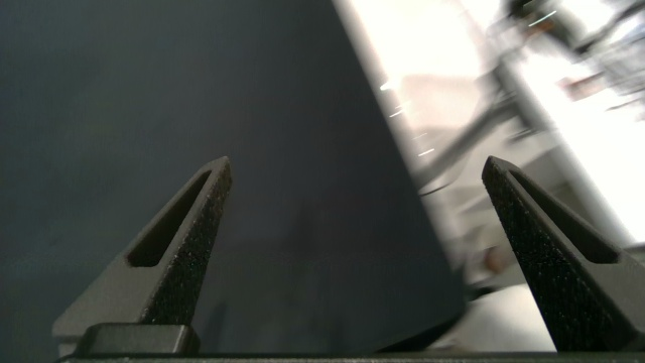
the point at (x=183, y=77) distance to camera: 14.6 in
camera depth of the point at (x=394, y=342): 11.8 in
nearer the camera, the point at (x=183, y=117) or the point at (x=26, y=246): the point at (x=26, y=246)
